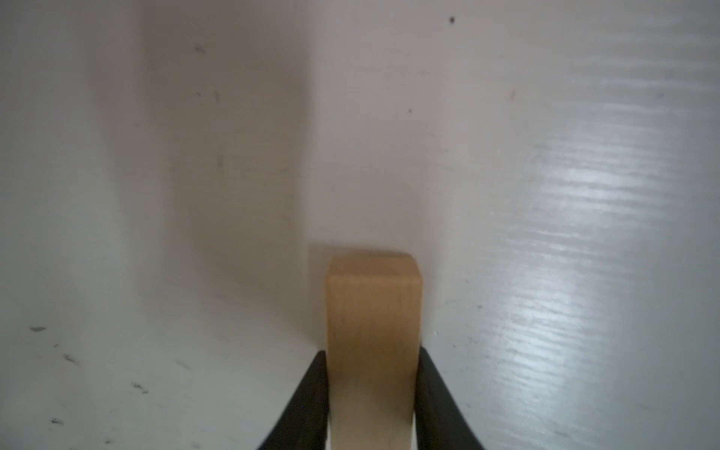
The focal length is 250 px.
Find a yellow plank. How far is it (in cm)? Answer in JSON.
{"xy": [358, 380], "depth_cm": 7.9}
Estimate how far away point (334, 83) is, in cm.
7.8
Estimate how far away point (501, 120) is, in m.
0.072
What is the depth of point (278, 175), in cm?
9.0
